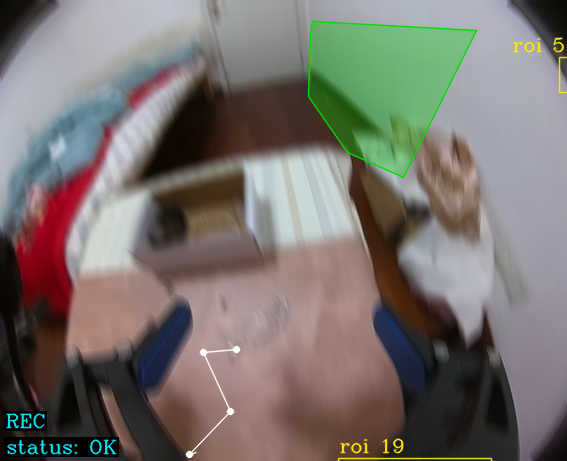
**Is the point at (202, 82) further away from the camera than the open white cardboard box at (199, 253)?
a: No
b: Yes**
b

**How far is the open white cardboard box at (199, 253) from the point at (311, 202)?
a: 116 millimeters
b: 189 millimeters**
b

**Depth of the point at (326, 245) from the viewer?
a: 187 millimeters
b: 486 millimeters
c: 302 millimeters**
c

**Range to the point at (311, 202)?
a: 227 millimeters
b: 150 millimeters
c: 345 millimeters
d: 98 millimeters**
c

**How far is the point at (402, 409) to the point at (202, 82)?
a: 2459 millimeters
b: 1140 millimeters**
a

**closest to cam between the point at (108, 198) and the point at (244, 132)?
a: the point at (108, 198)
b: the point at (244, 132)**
a

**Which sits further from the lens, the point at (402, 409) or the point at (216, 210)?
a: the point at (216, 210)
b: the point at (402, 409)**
a

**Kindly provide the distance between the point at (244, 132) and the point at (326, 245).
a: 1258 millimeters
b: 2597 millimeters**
a

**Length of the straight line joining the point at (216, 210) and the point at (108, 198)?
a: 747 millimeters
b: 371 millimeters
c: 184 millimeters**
b

